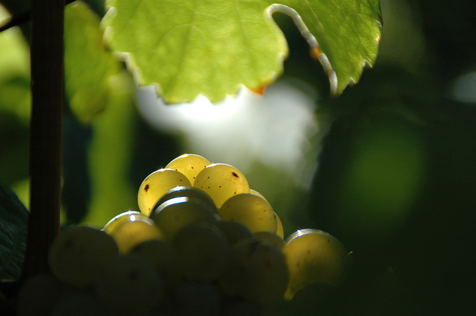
Along the viewing direction, how far away is the ripe grape @ (80, 254)?
A. 125 millimetres B. 78 millimetres C. 31 millimetres D. 49 millimetres
A
Q: distance between the ripe grape @ (80, 254) and the point at (154, 256)?
A. 15 millimetres B. 29 millimetres
A
What depth does the camera see the point at (1, 239) at?
A. 299 millimetres B. 582 millimetres C. 153 millimetres
C
closer one? the point at (203, 6) / the point at (274, 260)
A. the point at (203, 6) B. the point at (274, 260)
B
Judge whether the point at (154, 256) lies more than 51 millimetres away from the camera.
A. Yes B. No
A
